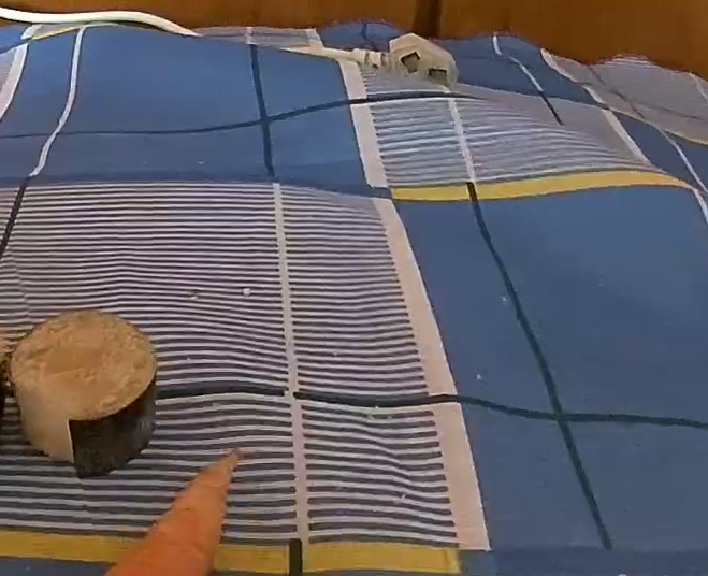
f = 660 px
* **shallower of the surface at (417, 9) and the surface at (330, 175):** The surface at (330, 175)
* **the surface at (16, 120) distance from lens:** 273 mm
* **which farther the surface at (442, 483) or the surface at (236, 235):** The surface at (236, 235)
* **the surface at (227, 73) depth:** 287 mm
